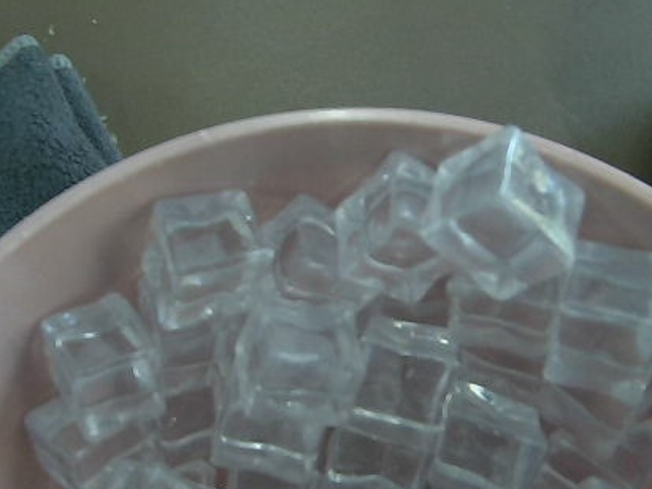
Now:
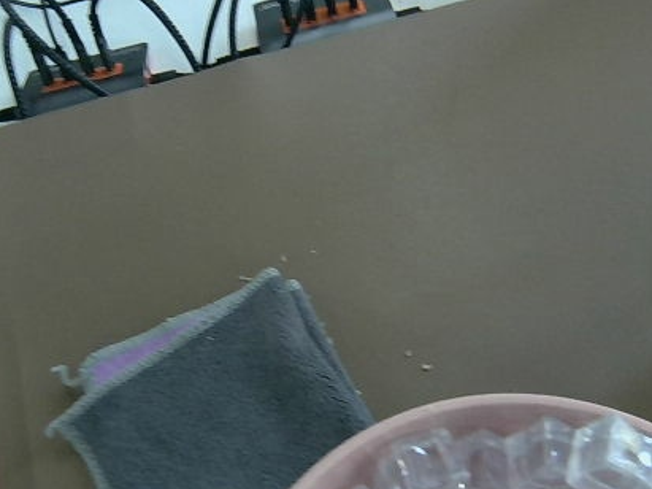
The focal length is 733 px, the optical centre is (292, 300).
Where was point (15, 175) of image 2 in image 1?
out of view
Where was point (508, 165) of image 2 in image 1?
out of view
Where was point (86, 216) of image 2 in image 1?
out of view
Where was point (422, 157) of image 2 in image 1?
out of view
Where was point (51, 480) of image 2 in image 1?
out of view
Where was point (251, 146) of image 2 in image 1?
out of view
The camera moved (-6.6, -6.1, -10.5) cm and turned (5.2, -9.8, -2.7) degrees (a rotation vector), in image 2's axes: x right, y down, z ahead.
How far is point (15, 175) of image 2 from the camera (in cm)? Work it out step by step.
Match in image 1: out of view, so can't triangulate
Depth by eye ≈ 43.5 cm
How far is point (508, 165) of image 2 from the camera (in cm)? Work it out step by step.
Match in image 1: out of view, so can't triangulate
Depth by eye ≈ 39.0 cm
